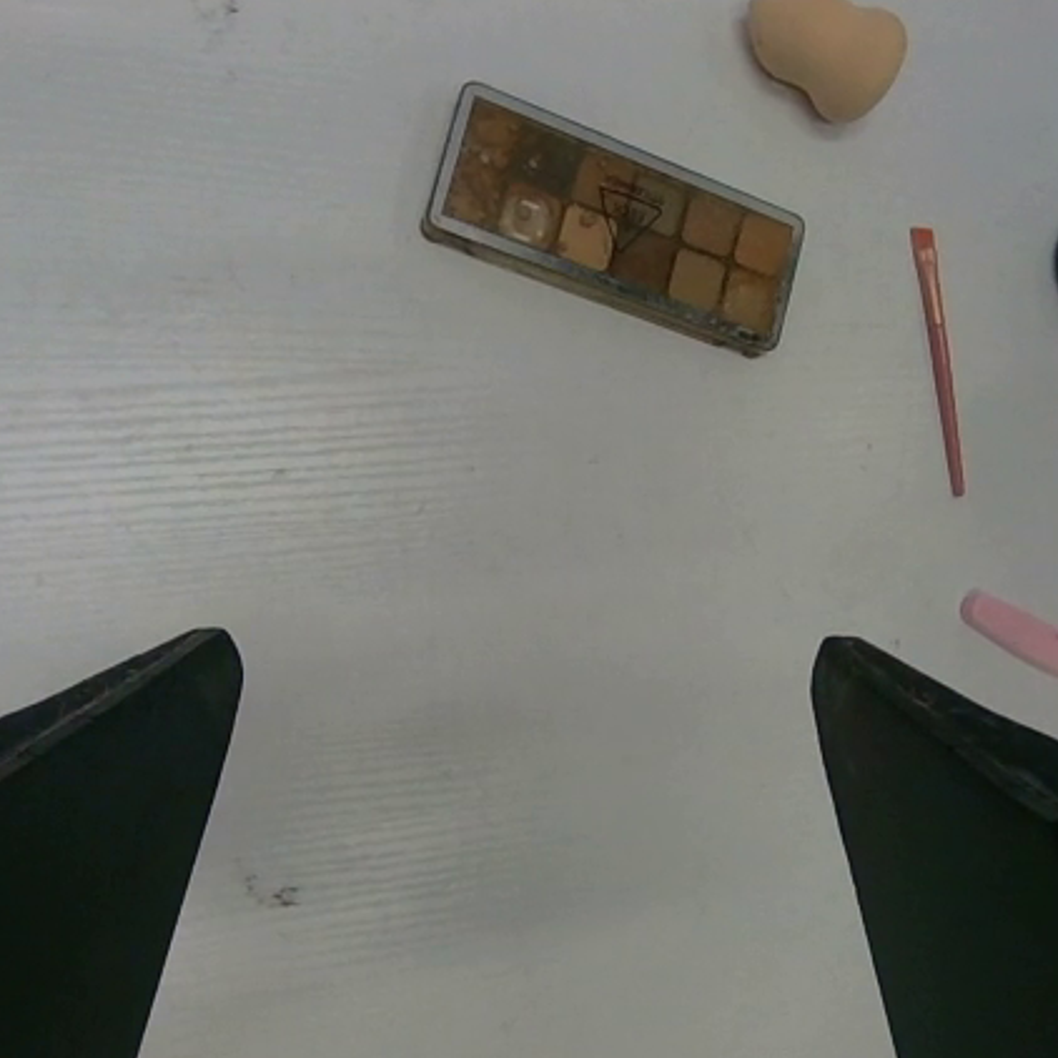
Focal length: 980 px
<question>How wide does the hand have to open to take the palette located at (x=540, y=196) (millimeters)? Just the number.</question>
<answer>53</answer>
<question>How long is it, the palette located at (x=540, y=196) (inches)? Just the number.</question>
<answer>5.0</answer>
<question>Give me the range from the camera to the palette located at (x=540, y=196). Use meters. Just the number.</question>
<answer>0.322</answer>
